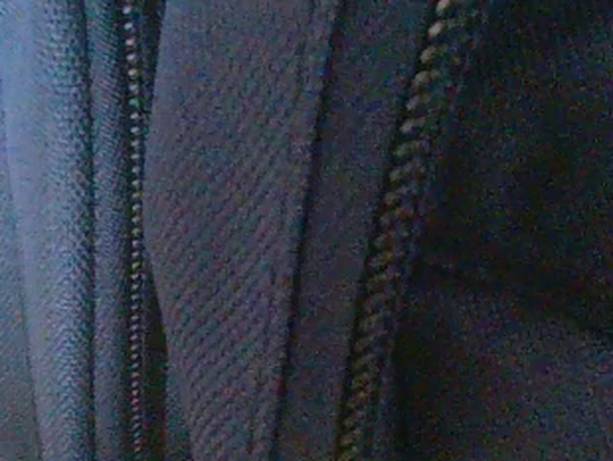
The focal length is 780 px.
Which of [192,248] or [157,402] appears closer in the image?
[192,248]

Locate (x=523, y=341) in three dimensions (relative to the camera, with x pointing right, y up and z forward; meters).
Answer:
(0.022, -0.011, 0.078)

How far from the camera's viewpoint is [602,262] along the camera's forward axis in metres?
0.077

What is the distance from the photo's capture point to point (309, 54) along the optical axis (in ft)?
0.211

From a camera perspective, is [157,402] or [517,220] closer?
[517,220]

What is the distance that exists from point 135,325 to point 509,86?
0.053 m

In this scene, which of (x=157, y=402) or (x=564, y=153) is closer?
(x=564, y=153)

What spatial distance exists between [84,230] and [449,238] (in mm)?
42

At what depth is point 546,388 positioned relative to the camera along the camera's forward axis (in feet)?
0.252

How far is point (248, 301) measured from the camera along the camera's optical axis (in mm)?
70

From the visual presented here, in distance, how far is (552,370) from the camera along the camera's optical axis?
7.7 cm

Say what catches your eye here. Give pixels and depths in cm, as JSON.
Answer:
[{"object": "bag", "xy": [594, 183], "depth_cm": 7.7}]

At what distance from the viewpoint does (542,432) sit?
0.077 m

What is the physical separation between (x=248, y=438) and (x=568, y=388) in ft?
0.106

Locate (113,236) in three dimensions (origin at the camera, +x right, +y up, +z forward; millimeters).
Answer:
(-22, -1, 94)

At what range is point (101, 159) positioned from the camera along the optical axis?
0.091 meters

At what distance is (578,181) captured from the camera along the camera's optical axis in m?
0.078

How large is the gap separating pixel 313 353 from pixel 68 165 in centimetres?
3.9
